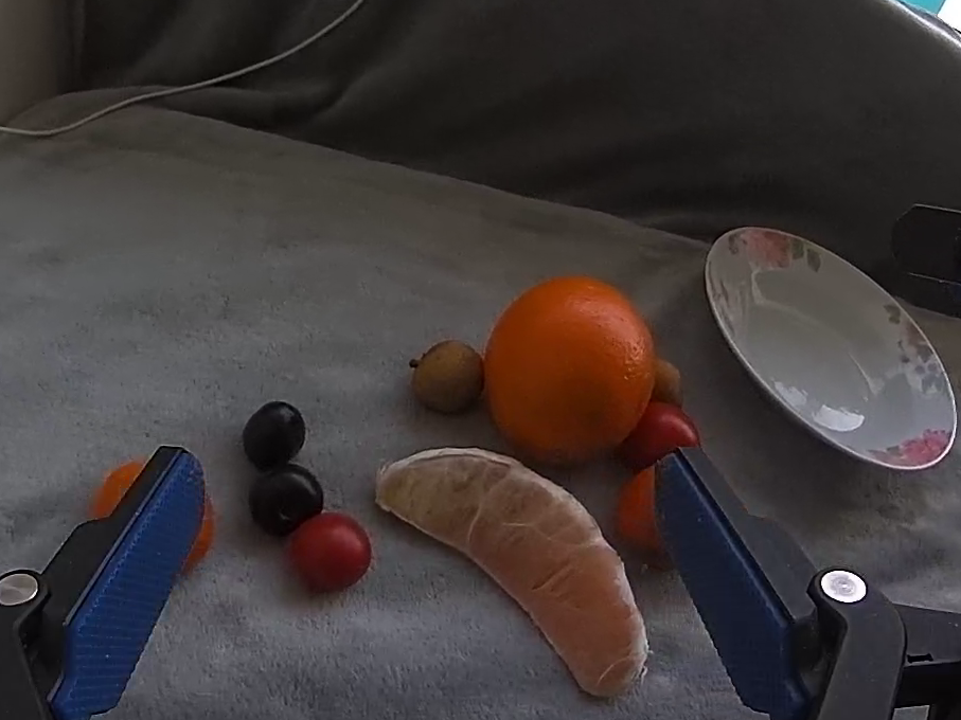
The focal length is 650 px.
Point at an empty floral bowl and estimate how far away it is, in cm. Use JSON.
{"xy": [831, 358], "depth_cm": 32.8}
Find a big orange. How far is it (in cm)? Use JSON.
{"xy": [571, 369], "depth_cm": 21.4}
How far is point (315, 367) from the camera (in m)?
0.251
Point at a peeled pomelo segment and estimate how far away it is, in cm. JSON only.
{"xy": [529, 559], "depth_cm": 19.7}
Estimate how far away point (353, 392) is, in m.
0.247
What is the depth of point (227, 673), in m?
0.154
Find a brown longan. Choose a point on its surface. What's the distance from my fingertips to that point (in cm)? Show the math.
Where the fingertips would meet: at (430, 449), depth ≈ 13.1 cm
Brown longan: at (446, 376), depth ≈ 24.3 cm
Ahead = object depth - fingertip depth = 24.3 - 13.1 = 11.2 cm
Right of the fingertips ≈ 0.6 cm
Down from the fingertips ≈ 0.2 cm
Total distance = √(ahead² + right² + down²) = √(11.2² + 0.6² + 0.2²) = 11.2 cm
